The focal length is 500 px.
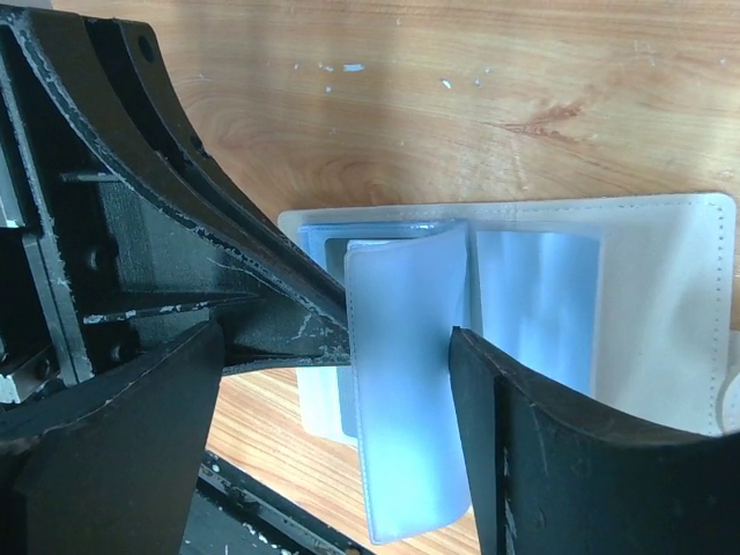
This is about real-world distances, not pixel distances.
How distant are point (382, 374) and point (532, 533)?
0.210 ft

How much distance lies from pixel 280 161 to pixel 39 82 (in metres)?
0.107

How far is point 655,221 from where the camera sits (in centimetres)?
14.9

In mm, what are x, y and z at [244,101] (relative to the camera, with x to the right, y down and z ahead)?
(-55, -77, 215)

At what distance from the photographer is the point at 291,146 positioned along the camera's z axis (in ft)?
0.681

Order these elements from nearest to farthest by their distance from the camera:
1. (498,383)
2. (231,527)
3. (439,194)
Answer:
(498,383) < (439,194) < (231,527)

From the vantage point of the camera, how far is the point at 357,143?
7.58 inches

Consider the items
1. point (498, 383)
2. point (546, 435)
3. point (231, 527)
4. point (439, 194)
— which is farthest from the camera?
point (231, 527)

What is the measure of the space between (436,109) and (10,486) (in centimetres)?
15.9

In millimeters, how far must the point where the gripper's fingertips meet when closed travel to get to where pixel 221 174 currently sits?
61

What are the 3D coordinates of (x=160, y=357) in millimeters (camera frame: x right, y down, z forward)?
(-47, 18, 110)

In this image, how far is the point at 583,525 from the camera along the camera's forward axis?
63 millimetres

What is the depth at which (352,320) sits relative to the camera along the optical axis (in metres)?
0.134

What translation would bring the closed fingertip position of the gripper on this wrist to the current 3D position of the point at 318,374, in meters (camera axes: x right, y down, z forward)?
(-0.012, 0.027, 0.077)

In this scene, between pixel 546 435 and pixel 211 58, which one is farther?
pixel 211 58

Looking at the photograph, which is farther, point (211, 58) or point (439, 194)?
point (211, 58)

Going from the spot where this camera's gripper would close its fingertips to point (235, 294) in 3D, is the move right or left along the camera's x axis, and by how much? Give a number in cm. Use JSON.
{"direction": "left", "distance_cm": 2.8}

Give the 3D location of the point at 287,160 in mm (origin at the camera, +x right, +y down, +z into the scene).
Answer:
(-35, -50, 210)

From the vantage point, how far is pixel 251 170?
221 mm

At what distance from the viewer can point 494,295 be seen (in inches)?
6.87

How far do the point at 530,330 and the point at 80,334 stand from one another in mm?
138

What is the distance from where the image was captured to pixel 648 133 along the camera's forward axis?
0.481 feet

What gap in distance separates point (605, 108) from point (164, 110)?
0.132 meters

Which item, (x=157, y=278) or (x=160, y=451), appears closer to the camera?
(x=160, y=451)

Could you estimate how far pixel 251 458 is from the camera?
0.867 ft

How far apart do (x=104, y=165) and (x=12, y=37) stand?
0.033 m

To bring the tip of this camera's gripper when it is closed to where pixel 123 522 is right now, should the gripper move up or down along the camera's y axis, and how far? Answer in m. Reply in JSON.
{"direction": "down", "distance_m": 0.026}
